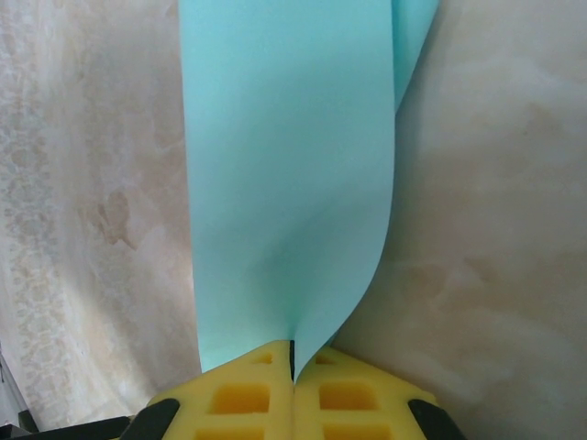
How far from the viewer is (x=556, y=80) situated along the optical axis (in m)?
0.05

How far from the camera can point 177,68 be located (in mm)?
120

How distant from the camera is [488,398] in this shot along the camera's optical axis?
6.4 cm

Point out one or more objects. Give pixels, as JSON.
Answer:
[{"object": "smooth curved band", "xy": [285, 165]}]

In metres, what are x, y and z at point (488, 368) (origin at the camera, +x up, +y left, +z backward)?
(-0.026, -0.034, -0.063)

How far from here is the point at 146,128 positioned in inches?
5.52

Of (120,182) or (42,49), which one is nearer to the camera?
(120,182)

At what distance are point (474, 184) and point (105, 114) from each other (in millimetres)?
165

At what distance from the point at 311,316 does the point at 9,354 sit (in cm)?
62.1

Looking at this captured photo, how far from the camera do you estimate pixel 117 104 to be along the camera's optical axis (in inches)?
6.15

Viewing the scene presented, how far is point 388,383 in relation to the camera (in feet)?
0.22

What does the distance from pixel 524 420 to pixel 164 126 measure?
13.1 centimetres

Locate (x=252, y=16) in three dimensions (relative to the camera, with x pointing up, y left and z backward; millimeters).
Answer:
(46, 9, -80)

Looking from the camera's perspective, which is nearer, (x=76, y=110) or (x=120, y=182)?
(x=120, y=182)

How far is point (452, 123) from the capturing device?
0.06m

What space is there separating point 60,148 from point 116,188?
8.7cm

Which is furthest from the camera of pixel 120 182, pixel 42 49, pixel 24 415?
pixel 24 415

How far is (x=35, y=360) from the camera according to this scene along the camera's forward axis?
1.230 ft
